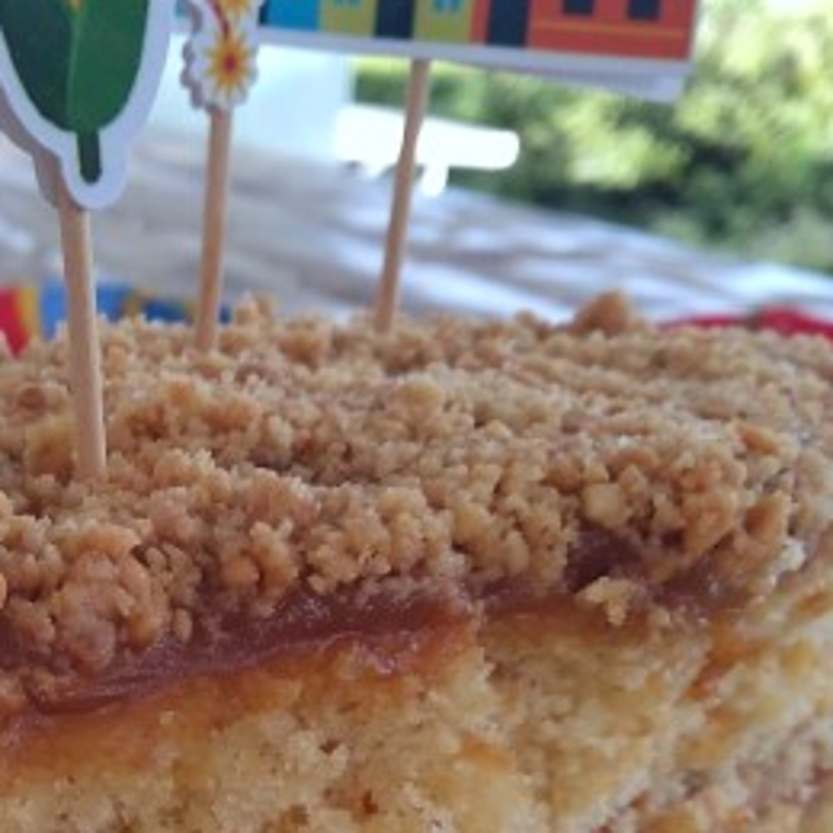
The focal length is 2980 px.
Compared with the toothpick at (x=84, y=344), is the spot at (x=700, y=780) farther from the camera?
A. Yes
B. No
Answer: A.
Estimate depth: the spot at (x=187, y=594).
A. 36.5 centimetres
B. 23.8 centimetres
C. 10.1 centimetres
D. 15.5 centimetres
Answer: B.
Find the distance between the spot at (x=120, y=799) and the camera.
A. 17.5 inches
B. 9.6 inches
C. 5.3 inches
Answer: B.
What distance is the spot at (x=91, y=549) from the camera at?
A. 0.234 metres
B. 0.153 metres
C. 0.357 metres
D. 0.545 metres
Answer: A.
